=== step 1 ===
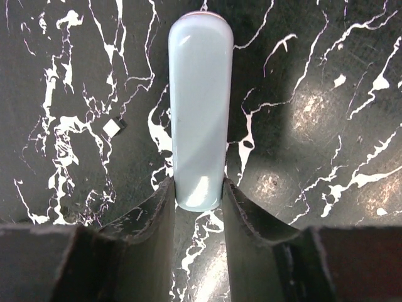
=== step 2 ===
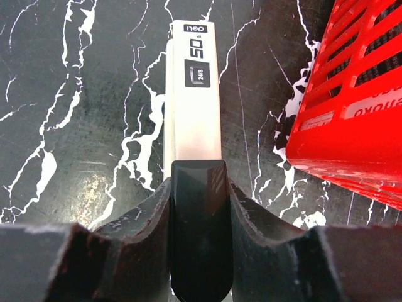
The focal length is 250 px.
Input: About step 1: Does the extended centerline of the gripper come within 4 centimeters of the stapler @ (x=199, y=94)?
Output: No.
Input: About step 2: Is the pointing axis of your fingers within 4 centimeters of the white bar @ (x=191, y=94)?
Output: No.
